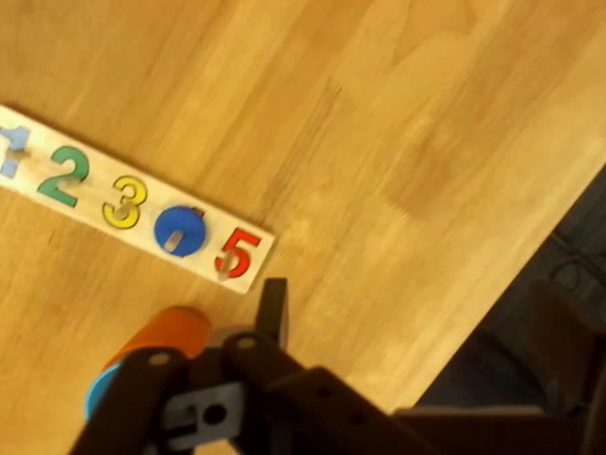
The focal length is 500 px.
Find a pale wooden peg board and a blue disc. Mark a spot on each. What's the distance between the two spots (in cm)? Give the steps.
Pale wooden peg board: at (122, 199), depth ≈ 36.7 cm
Blue disc: at (180, 231), depth ≈ 36.6 cm
Gap in the image plane ≈ 4.9 cm
Depth gap = 36.7 - 36.6 = 0.1 cm
Straight-line distance = √(gap in the image plane² + depth gap²) = √(4.9² + 0.1²) = 4.9 cm
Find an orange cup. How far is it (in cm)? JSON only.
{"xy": [173, 331], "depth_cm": 35.6}
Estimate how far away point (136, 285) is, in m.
0.398
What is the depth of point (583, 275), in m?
1.237
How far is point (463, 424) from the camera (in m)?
0.093
